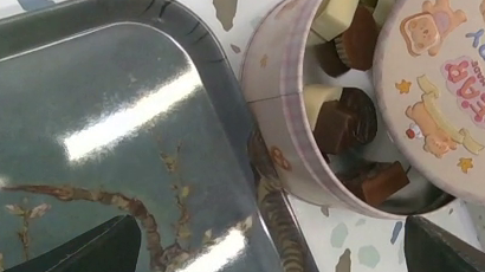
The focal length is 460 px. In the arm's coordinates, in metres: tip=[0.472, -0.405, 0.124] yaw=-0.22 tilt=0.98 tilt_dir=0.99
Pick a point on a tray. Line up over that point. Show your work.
Tray: at (72, 115)
Where the gripper would land: (186, 204)
Error right in the image: about -0.053 m
Error up in the image: about 0.041 m
Image right, in the arm's axes = (cos(yaw), sin(yaw)) = (cos(-0.22), sin(-0.22)) = (0.976, -0.218)
Image up, in the arm's axes = (-sin(yaw), cos(yaw)) = (0.218, 0.976)
Move = error right * image right + error up * image up = -0.053 * (0.976, -0.218) + 0.041 * (0.218, 0.976) = (-0.043, 0.052) m
Goal = tip + move = (0.472, -0.405) + (-0.043, 0.052) = (0.429, -0.353) m
Distance to move = sqrt((-0.043)^2 + 0.052^2) = 0.067 m
Lined up already (within 0.02 m)? 0.067 >= 0.02, so no
